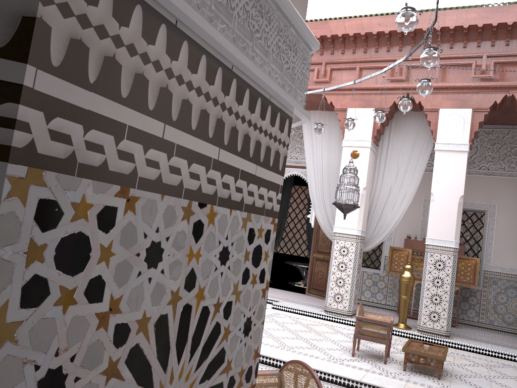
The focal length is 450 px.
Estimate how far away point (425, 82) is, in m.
2.204
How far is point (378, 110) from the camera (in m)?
2.817
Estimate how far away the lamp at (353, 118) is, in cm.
314.4
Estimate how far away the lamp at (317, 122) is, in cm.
339.8
